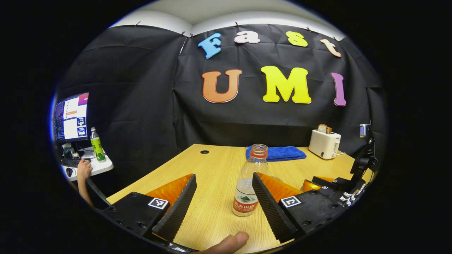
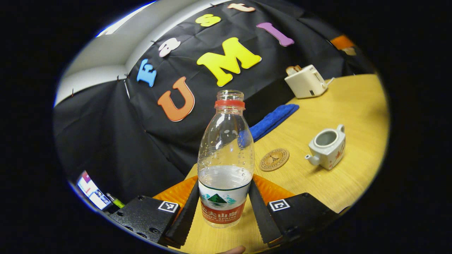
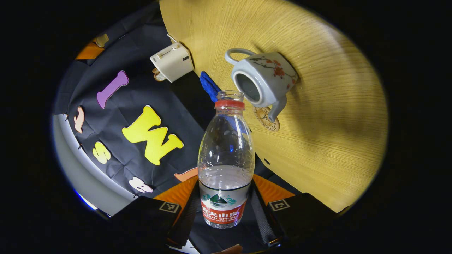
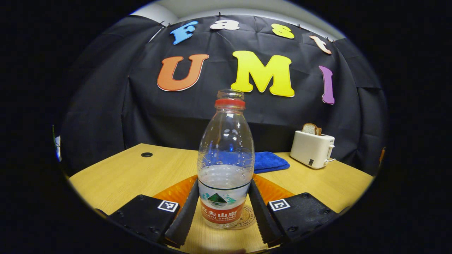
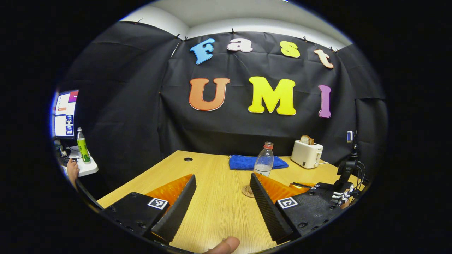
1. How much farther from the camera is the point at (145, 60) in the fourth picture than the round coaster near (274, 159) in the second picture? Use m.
0.191
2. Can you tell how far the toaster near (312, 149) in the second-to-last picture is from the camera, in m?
0.356
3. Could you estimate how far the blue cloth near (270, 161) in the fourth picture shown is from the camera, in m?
0.386
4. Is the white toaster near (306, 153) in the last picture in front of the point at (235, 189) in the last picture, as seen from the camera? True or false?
False
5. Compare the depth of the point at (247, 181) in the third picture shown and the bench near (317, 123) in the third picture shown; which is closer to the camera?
point at (247, 181) in the third picture shown
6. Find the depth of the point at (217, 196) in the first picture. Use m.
0.270
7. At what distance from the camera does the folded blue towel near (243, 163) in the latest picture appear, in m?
0.568
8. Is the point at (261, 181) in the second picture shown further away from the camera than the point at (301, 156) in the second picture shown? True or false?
False
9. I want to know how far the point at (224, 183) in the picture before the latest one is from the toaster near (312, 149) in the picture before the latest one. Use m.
0.457
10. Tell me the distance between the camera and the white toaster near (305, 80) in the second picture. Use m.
0.381
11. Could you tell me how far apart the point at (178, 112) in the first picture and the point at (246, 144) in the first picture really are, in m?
0.577
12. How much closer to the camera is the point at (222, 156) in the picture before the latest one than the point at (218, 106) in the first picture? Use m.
0.653
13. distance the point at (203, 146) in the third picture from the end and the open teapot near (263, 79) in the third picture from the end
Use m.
0.099
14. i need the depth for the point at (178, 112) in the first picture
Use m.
0.811
